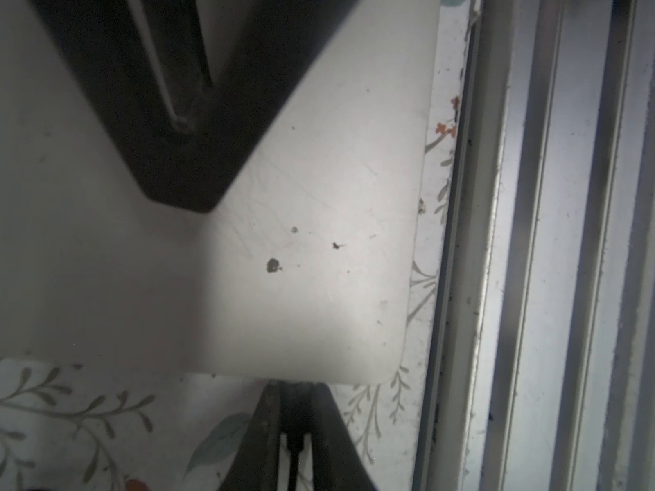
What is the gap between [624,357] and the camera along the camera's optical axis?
12.6 centimetres

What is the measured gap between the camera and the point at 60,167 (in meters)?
0.070

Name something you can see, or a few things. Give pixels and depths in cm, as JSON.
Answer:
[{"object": "black charger plug", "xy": [294, 442], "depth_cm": 6.6}]

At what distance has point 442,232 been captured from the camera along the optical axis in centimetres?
11.2

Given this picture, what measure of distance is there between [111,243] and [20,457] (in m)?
0.085

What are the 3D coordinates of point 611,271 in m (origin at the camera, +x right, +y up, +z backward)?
(0.116, -0.010, -0.124)

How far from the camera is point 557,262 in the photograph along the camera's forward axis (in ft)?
0.391

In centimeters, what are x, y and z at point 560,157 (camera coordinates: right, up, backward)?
(9.2, 3.3, -11.8)

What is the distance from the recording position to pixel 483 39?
4.71 inches

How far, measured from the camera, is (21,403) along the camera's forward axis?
0.086 metres

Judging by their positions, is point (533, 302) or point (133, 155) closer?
point (133, 155)

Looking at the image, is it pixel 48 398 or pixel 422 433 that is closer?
pixel 48 398

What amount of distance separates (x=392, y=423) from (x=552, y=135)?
0.124m

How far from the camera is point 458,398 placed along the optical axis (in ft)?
0.385

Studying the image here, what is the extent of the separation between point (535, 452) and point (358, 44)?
162 millimetres

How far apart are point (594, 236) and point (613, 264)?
0.013 metres

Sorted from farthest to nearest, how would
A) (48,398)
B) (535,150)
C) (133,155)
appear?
1. (535,150)
2. (48,398)
3. (133,155)

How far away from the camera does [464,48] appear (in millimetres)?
110
